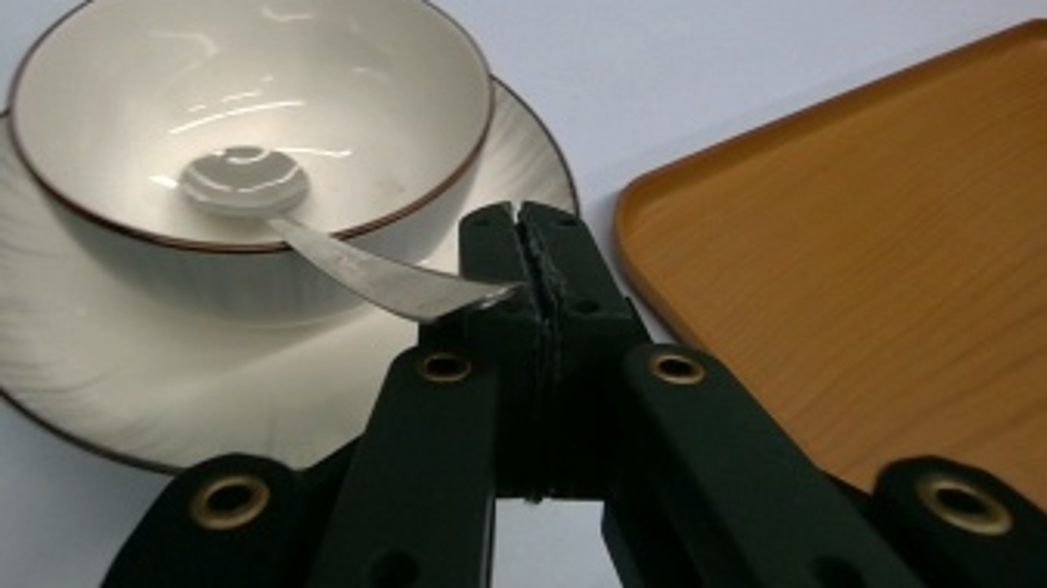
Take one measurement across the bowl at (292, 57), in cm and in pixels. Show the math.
Physical span ≈ 11.2 cm
Edges: (29, 56), (464, 200)
Apparent span = √((464 - 29)² + (200 - 56)²) = 458 px
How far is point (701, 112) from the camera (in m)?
0.31
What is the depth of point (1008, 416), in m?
0.22
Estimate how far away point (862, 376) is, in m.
0.22
